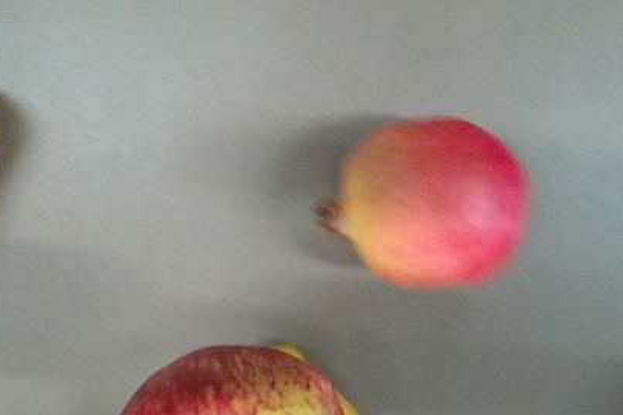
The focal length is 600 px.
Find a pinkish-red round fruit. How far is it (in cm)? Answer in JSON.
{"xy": [433, 205], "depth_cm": 22.5}
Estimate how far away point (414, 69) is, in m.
0.28
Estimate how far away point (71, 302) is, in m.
0.30
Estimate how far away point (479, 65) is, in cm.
28.4
